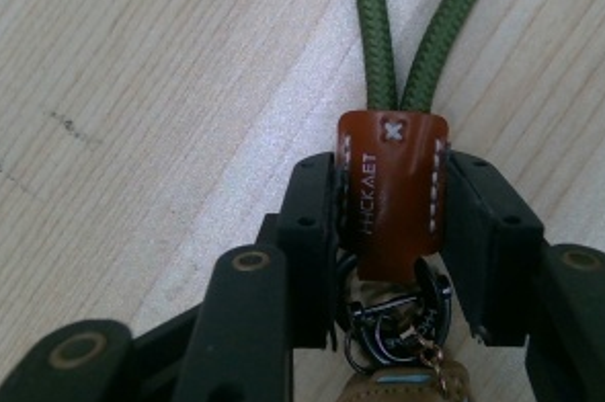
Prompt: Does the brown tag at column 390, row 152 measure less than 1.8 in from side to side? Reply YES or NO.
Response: YES

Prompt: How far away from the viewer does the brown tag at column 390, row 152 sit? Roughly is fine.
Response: 3 in

